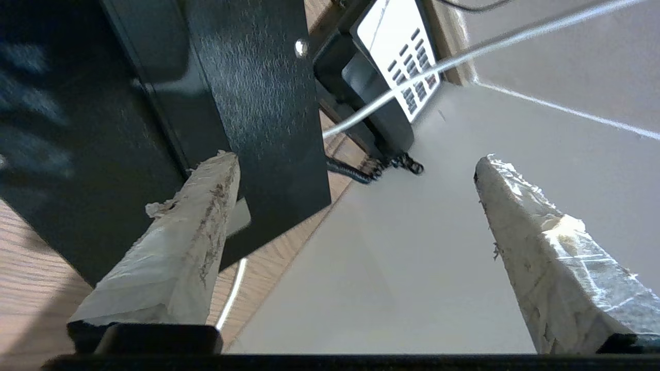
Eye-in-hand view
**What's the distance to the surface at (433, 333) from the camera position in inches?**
approx. 15.2 in

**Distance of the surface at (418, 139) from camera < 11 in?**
no

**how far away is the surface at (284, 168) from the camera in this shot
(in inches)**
approx. 9.2 in

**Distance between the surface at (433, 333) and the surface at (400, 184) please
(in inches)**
approx. 8.0 in

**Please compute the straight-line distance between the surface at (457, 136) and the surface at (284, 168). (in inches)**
approx. 12.6 in

